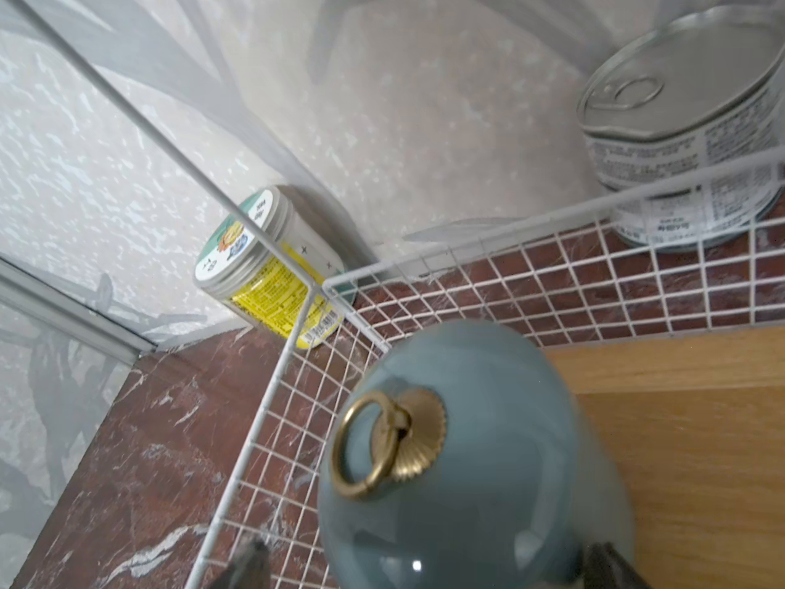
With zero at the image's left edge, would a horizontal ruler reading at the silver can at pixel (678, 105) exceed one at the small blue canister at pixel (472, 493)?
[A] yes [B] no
[A]

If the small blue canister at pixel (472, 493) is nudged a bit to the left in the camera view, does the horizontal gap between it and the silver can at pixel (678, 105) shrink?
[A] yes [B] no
[B]

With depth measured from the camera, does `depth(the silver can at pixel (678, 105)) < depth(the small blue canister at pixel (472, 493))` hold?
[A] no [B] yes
[A]

